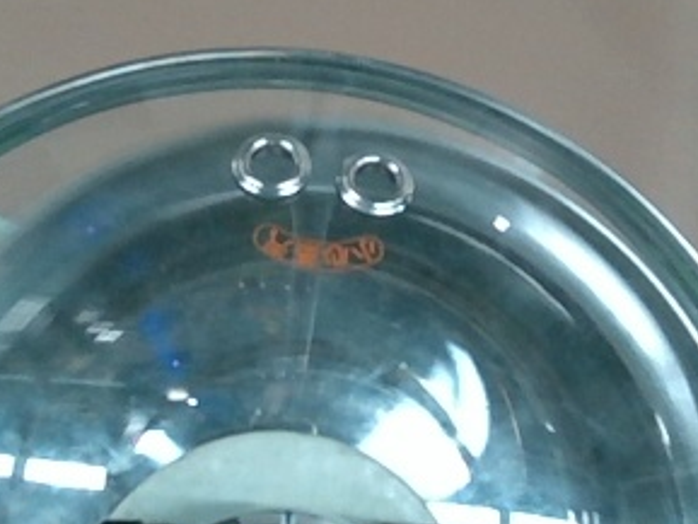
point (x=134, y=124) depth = 192 mm
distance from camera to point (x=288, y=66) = 196 mm
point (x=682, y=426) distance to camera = 194 mm
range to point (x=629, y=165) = 408 mm
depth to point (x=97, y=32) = 394 mm
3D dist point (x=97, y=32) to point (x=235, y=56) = 223 mm
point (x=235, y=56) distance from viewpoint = 194 mm
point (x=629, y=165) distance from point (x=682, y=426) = 233 mm
